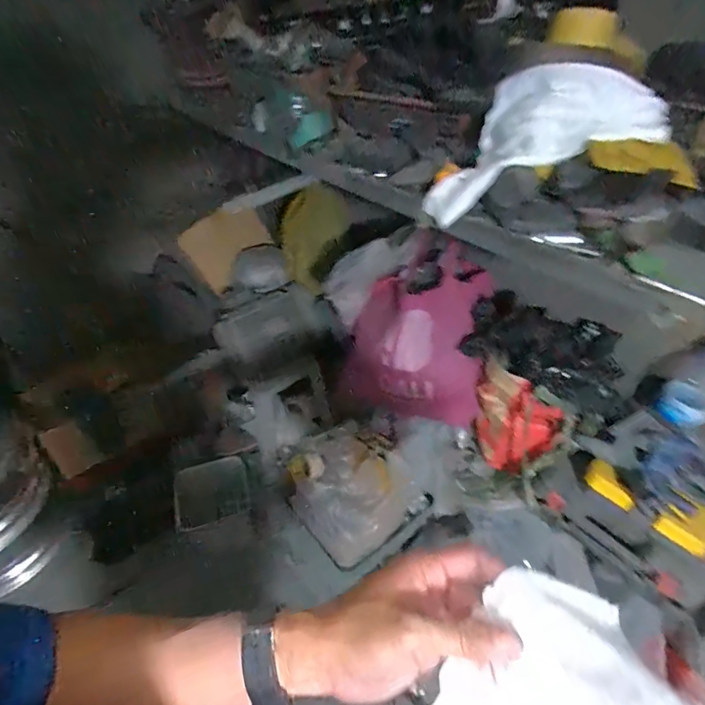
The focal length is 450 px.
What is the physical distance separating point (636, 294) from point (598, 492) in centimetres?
45.9

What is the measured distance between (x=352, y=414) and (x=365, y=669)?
101.0cm

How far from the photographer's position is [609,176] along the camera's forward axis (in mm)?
492

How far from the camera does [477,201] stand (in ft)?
1.793

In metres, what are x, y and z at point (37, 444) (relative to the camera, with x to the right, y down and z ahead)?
(-0.865, 0.252, 1.248)

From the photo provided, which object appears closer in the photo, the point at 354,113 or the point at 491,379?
the point at 354,113

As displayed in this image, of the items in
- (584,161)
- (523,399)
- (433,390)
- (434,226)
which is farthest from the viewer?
(433,390)

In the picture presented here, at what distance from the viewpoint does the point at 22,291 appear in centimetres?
116.6

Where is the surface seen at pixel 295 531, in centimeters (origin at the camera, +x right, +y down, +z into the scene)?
(-15.4, 48.6, 123.7)

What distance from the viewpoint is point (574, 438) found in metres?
0.848

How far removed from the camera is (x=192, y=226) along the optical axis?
1.342 metres

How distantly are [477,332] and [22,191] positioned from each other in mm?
952

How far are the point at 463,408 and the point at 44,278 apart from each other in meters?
1.105

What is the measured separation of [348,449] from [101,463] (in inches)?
28.35

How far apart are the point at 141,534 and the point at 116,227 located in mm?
868

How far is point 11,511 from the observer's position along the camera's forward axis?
1210 mm

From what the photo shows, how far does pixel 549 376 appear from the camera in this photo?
82.3cm

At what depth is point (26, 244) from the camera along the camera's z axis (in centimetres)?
105.5

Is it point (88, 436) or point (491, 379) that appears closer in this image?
point (491, 379)

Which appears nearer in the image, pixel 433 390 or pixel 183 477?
pixel 433 390

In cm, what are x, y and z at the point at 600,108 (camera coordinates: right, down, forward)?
(28.6, -28.2, 51.7)

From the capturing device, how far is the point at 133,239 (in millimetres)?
1260

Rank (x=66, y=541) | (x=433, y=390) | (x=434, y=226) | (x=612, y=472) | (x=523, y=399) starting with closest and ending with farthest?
(x=434, y=226)
(x=612, y=472)
(x=523, y=399)
(x=433, y=390)
(x=66, y=541)
